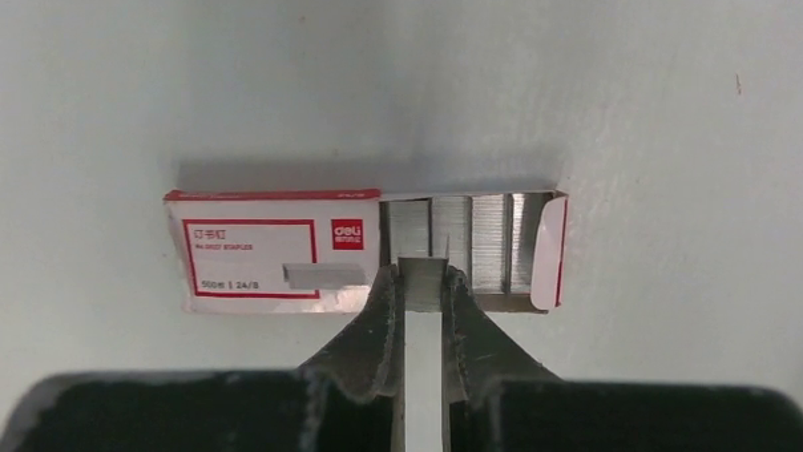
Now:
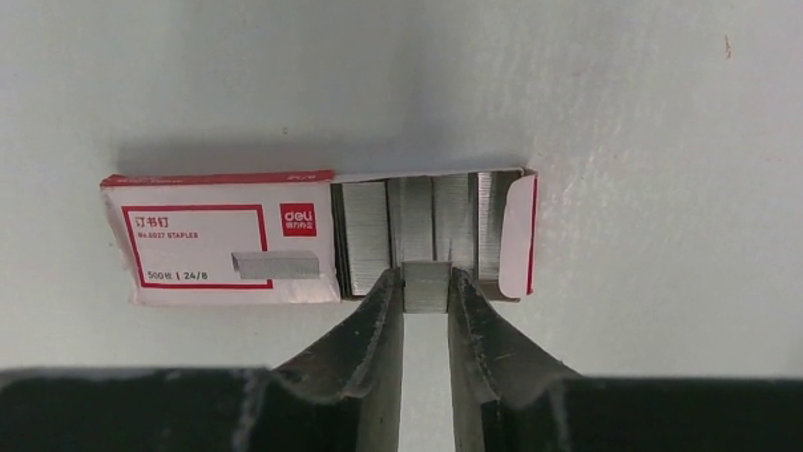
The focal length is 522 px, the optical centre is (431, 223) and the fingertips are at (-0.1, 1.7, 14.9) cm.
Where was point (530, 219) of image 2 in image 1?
[560, 237]
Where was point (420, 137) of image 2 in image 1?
[460, 159]
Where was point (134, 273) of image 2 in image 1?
[189, 282]
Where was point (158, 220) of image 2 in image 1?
[216, 232]
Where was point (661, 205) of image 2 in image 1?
[678, 226]
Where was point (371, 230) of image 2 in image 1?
[414, 245]
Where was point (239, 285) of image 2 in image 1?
[288, 294]
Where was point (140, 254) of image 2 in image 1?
[195, 264]
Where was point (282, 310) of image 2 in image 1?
[327, 318]
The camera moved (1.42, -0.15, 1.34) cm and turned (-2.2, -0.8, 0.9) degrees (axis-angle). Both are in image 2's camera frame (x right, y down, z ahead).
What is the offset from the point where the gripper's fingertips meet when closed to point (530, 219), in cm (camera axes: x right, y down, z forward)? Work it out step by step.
Match in image 1: (560, 237)
Lens distortion: small
Without the rotation = (560, 237) rotated by (2.2, 0.8, -0.9) degrees = (568, 215)
Parallax in x = 568 - 530 = 38 px
Pixels from centre = 568 - 431 = 137 px
Depth = (focal length * move right - pixels from centre * move ahead) / parallax = (522 * 1.42 - 137 * 1.34) / 38 = (741.24 - 183.58) / 38 = 557.66 / 38 = 14.7 cm
Right of the camera = (x - centre x) * depth / focal length = (530 - 431) * 14.7 / 522 = 2.8 cm
Down from the camera = (y - centre y) * depth / focal length = (219 - 223) * 14.7 / 522 = -0.1 cm
From the fingertips = (right, down, depth) - fingertips = (2.8, -0.1, 14.7) - (-0.1, 1.7, 14.9) = (2.9, -1.8, -0.2) cm
Between the fingers? maybe
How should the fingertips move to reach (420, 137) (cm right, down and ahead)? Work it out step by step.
Match in image 1: (460, 159)
Lens distortion: small
Without the rotation = (460, 159) rotated by (2.2, 0.8, -0.9) degrees = (466, 138)
Parallax in x = 466 - 420 = 46 px
Pixels from centre = 466 - 431 = 35 px
Depth = (focal length * move right - pixels from centre * move ahead) / parallax = (522 * 1.42 - 35 * 1.34) / 46 = (741.24 - 46.9) / 46 = 694.34 / 46 = 15.1 cm
Right of the camera = (x - centre x) * depth / focal length = (420 - 431) * 15.1 / 522 = -0.3 cm
Down from the camera = (y - centre y) * depth / focal length = (137 - 223) * 15.1 / 522 = -2.5 cm
From the fingertips = (right, down, depth) - fingertips = (-0.3, -2.5, 15.1) - (-0.1, 1.7, 14.9) = (-0.2, -4.2, 0.2) cm
Between the fingers? no
